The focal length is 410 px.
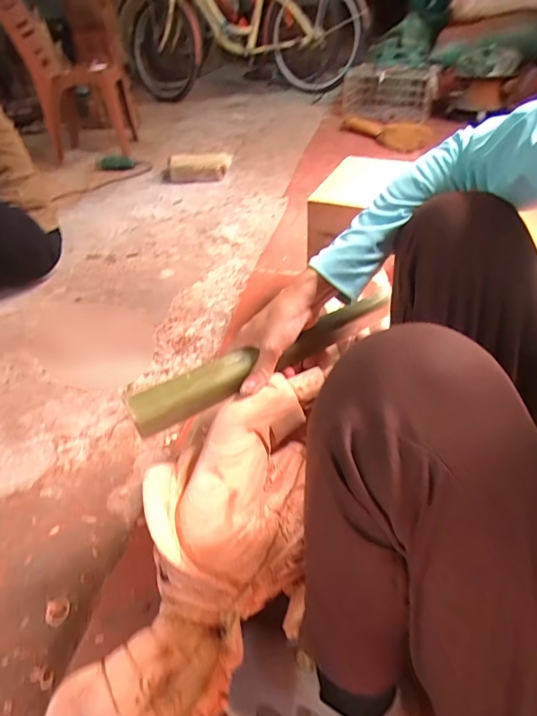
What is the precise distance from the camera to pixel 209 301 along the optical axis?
1.086 m

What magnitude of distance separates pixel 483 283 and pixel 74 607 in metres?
0.631

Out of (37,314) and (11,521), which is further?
(37,314)

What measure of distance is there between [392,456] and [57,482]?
0.660m

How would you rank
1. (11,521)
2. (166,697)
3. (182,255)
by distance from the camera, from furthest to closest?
(182,255), (11,521), (166,697)

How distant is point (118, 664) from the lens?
35.1 centimetres

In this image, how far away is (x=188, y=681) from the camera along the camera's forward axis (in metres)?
0.340

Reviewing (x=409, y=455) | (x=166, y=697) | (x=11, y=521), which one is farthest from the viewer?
(x=11, y=521)

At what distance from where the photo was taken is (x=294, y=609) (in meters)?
0.424

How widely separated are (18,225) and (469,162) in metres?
1.069

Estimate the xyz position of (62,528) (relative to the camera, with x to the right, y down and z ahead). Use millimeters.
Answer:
(-313, 260, 623)

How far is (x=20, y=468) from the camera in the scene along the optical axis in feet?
2.357

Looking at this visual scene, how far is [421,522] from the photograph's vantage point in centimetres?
20.8

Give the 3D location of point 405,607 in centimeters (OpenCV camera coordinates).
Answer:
(8.4, 15.2, 24.9)

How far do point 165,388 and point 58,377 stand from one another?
2.018 feet

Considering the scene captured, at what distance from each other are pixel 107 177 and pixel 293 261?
1.456 meters

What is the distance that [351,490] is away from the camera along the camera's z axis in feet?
0.725

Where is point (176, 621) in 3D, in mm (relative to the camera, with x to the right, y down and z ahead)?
(-83, 239, 372)

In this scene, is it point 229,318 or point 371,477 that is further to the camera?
point 229,318

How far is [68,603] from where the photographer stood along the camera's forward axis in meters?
0.554

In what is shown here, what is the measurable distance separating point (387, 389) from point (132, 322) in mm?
874

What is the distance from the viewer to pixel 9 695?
48.5 centimetres

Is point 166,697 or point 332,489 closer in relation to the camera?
point 332,489
